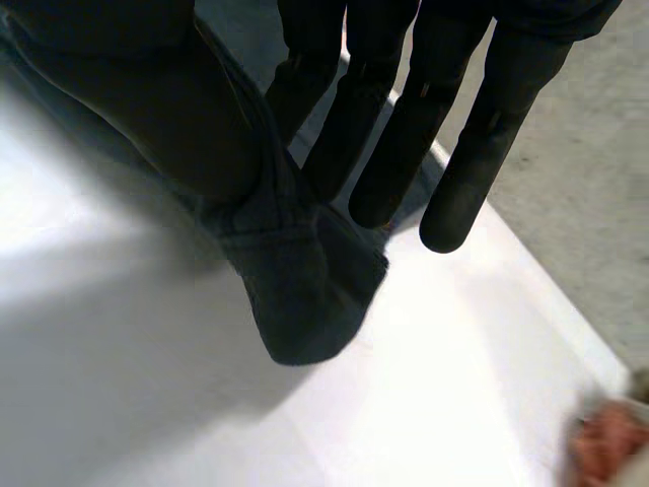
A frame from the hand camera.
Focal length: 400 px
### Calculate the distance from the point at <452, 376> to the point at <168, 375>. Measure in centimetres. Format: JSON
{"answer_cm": 17.6}

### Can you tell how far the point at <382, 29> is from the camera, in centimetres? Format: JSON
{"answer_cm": 12.0}

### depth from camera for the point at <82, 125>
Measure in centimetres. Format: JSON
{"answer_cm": 17.2}

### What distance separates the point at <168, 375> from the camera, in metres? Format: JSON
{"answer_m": 0.136}

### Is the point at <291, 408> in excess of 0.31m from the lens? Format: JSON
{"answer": false}

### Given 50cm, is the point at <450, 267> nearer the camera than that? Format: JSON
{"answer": true}

